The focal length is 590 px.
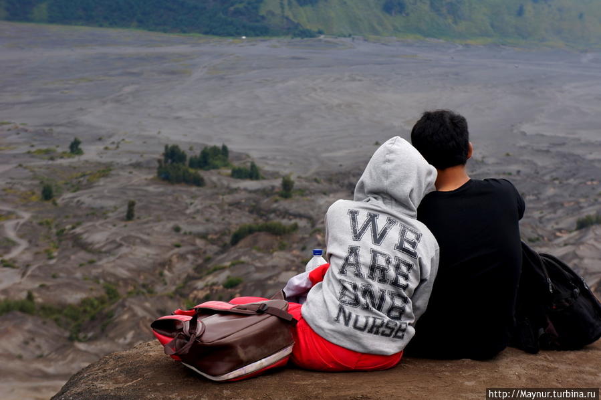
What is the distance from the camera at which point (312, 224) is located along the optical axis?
3281cm

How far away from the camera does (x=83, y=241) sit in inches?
1192

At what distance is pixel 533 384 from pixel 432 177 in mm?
1177

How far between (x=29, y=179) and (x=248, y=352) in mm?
42669

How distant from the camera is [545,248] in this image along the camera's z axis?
2828 cm

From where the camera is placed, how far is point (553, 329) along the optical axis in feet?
11.8

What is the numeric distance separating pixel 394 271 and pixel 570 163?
49.5 m

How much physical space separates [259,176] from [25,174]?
16.8 metres

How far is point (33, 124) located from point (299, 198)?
34.0 metres

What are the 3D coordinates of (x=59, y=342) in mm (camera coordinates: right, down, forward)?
(-8556, 5060, 20859)

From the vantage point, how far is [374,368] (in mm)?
3148

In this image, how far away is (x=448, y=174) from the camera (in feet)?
10.6

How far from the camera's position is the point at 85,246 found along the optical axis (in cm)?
2961

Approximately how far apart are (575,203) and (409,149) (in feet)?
124

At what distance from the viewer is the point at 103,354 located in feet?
63.1

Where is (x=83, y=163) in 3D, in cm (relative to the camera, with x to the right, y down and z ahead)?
(-1673, -281, 4531)

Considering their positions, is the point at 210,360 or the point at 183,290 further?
the point at 183,290

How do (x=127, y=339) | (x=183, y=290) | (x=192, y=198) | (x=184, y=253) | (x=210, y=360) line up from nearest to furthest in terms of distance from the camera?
1. (x=210, y=360)
2. (x=127, y=339)
3. (x=183, y=290)
4. (x=184, y=253)
5. (x=192, y=198)

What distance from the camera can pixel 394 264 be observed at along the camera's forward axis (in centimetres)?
293

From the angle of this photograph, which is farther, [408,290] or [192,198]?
[192,198]

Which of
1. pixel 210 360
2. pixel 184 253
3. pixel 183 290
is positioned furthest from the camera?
pixel 184 253

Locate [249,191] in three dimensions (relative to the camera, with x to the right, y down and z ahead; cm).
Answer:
(-340, -56, 3934)

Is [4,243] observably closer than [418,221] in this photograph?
No
